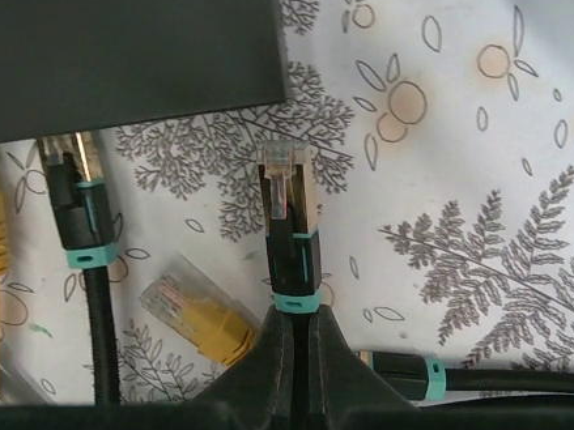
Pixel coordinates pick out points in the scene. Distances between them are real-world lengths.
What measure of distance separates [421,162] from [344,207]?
24mm

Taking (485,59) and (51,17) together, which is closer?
(51,17)

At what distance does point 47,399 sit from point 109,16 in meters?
0.12

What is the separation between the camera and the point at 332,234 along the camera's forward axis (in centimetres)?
14.5

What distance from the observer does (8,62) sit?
0.377ft

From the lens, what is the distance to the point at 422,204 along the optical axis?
0.14 m

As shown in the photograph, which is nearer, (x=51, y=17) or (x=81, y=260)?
(x=51, y=17)

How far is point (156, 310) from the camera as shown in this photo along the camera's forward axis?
0.15 metres

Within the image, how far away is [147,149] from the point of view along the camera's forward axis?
144 millimetres

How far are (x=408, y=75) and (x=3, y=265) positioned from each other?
12.1 cm

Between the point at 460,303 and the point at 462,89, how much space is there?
0.198 ft

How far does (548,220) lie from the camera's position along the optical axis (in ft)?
0.46

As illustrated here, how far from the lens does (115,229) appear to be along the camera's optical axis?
14.9cm

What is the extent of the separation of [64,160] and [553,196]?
0.13m

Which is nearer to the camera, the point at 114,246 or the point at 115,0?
the point at 115,0

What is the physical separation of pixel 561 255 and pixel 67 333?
0.15m

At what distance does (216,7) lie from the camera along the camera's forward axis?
4.32 inches

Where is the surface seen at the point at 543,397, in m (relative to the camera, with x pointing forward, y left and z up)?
(0.150, -0.079, -0.056)

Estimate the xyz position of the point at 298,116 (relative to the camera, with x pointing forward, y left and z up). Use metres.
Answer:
(0.139, -0.003, 0.026)

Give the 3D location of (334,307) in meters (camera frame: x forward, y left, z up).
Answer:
(0.151, -0.014, -0.028)

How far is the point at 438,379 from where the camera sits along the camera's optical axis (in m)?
0.15
